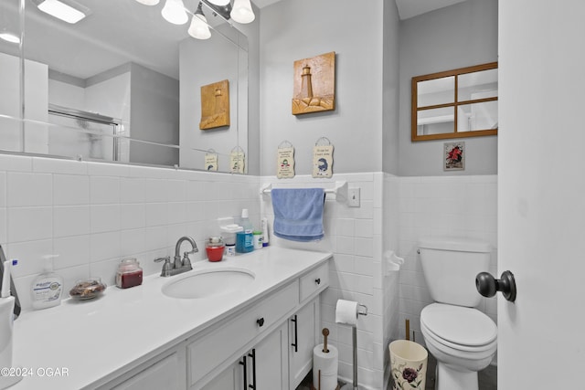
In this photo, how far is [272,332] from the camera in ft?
3.67

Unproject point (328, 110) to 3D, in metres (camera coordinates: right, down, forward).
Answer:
(0.22, -0.52, 1.63)

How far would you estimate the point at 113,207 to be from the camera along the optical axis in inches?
40.6

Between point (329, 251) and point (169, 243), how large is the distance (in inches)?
35.7

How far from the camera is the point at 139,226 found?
1119 mm

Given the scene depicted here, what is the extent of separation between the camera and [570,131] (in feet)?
1.12

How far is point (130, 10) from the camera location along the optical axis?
1151 millimetres

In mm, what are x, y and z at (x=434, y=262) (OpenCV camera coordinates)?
(954, 454, 1778)

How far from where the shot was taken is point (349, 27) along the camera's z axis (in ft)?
5.21

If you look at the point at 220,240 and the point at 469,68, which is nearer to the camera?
the point at 220,240

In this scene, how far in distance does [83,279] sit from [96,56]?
85 centimetres

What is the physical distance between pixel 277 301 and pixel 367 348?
31.1 inches

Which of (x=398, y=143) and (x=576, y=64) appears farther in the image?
(x=398, y=143)

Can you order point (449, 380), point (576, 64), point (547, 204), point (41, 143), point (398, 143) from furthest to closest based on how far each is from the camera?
1. point (398, 143)
2. point (449, 380)
3. point (41, 143)
4. point (547, 204)
5. point (576, 64)

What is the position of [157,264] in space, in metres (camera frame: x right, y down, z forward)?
(-0.61, 0.31, 1.19)

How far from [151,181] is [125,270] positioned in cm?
38

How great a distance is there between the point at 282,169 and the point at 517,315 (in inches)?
55.9

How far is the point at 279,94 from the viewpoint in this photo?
1816 millimetres

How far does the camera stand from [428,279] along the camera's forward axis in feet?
5.89

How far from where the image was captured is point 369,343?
4.98 feet

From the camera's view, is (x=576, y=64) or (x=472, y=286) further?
(x=472, y=286)

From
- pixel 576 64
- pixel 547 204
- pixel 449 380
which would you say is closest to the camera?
pixel 576 64

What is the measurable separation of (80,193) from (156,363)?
26.3 inches
